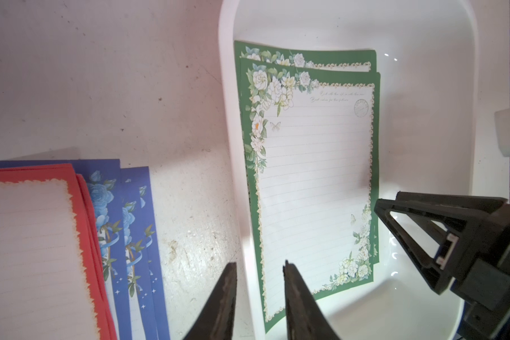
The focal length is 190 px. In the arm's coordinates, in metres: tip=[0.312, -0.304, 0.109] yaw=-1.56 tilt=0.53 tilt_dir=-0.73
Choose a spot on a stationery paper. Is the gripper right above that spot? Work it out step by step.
Stationery paper: pixel (309, 112)
Spot straight below the gripper: (244, 249)
Error right in the picture ≈ 0.092 m
Error up in the picture ≈ 0.094 m
Picture right, in the arm's axes = (cos(yaw), sin(yaw)) = (cos(-1.56), sin(-1.56)) = (0.011, -1.000)
Picture up, in the arm's axes = (-sin(yaw), cos(yaw)) = (1.000, 0.011)
Move = error right · picture right + error up · picture up = 0.092 · (0.011, -1.000) + 0.094 · (1.000, 0.011) = (0.095, -0.091) m
Target = tip + move = (0.312, -0.304) + (0.095, -0.091) = (0.407, -0.395) m
Distance to move = √(0.095² + (-0.091)²) = 0.132 m
Lined up (within 0.02 m)? 0.132 ≥ 0.02, so no
